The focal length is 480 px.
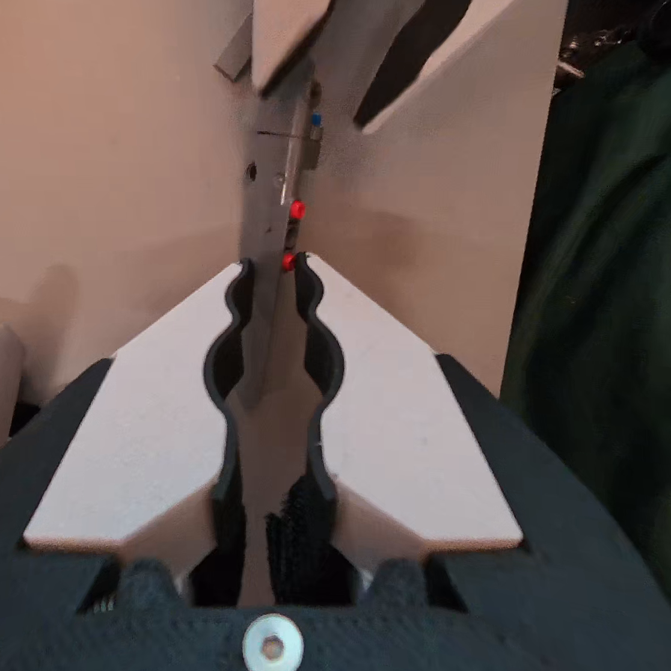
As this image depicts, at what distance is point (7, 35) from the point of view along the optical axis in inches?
4.78

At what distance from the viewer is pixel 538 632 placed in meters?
0.06

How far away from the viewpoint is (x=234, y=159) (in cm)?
15.5

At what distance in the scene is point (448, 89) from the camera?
188 millimetres

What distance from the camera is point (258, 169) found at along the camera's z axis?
14.6 centimetres

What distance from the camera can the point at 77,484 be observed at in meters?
0.07

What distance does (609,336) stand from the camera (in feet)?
0.65

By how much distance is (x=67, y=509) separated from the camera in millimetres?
64

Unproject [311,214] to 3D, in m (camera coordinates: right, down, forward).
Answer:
(-0.010, -0.044, 0.170)

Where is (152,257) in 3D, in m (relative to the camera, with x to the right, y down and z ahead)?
(-0.060, -0.026, 0.147)

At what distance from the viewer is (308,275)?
12.0 centimetres

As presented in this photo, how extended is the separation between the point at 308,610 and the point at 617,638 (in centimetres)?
3.4

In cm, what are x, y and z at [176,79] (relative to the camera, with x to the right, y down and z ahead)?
(-5.1, -8.2, 14.3)

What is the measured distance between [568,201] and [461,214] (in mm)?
49
